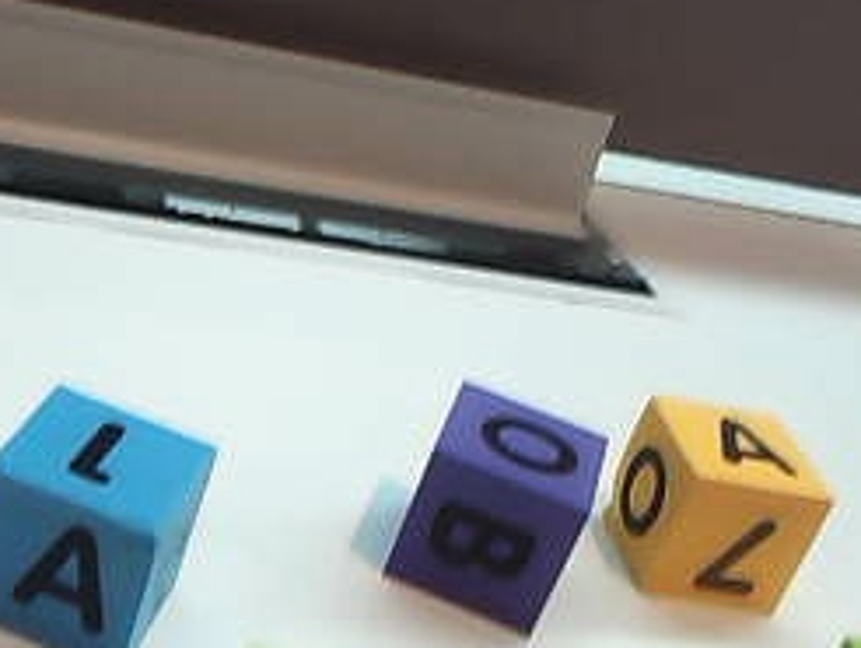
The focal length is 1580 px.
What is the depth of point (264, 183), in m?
0.759
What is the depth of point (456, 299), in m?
0.701
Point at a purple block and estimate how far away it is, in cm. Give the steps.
Position in the image: (505, 499)
Edges: (460, 605), (540, 411)
Span in pixels = √((540 − 460)² + (605 − 411)²) = 210 px
Real span ≈ 6.8 cm
Depth = focal length × real span / span in pixels = 1580 × 6.8 / 210 = 51.2 cm
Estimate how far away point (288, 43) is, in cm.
78.7
